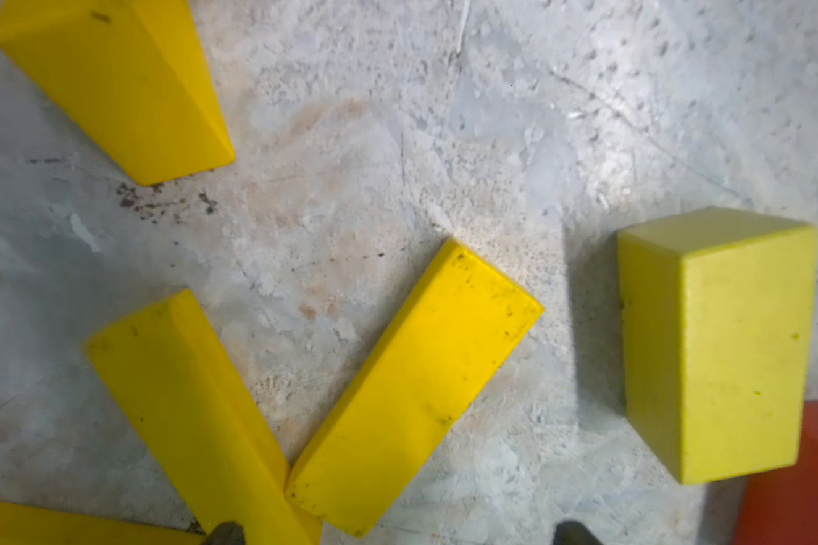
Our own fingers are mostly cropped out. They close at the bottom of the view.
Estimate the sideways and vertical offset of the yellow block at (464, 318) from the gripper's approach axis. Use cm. It's 1.8 cm right and 3.3 cm up.
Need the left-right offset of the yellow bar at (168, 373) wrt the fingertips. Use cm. 6.5 cm left, approximately.
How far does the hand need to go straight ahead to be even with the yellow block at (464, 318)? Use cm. Approx. 3.6 cm.
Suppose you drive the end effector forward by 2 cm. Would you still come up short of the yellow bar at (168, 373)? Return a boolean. True
